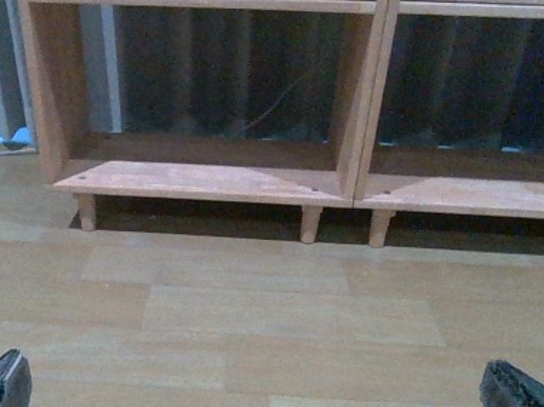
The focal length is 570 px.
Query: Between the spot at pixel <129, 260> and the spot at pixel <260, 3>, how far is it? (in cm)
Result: 50.9 cm.
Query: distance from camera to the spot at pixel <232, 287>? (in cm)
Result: 102.2 cm.
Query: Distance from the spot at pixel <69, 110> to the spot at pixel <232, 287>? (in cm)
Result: 50.6 cm.
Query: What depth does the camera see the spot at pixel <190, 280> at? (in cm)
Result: 102.8 cm.
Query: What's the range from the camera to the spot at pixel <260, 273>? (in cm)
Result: 106.7 cm.
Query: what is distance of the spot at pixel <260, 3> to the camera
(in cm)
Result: 92.1 cm.
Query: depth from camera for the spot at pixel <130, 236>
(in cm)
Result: 114.1 cm.
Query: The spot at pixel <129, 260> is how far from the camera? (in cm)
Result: 106.4 cm.
